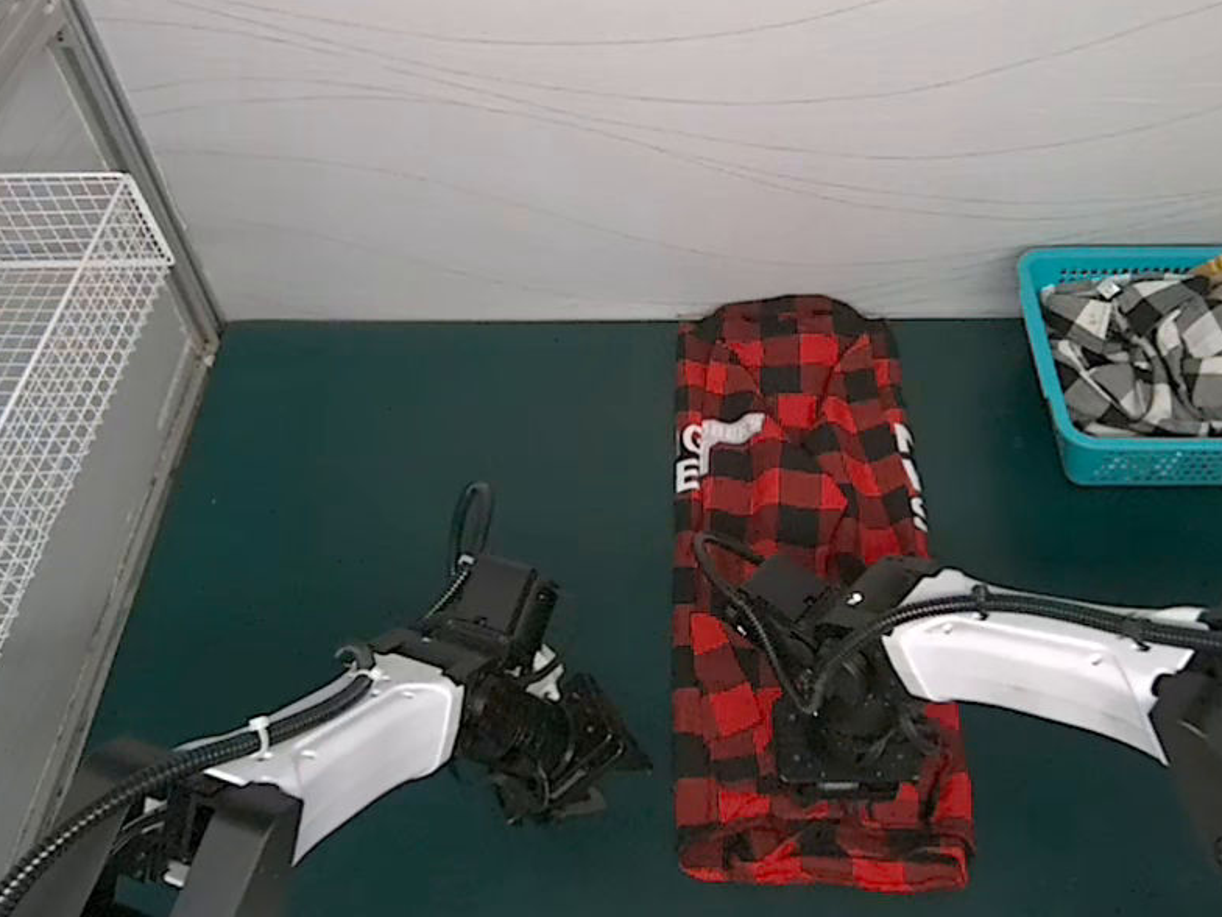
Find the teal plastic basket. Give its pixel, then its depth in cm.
(1041, 267), 117.1 cm
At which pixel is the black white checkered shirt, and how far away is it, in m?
(1154, 351), 1.115 m
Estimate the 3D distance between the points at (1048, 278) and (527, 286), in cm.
55.1
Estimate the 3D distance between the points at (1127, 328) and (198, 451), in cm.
93.7
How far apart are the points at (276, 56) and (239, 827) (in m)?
0.773
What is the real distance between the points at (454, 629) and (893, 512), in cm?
47.3
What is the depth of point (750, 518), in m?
1.049
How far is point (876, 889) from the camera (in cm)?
85.3
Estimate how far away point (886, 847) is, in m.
0.868
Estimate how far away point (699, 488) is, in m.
1.086
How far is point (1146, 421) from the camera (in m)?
1.082
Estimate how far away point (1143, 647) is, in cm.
54.5
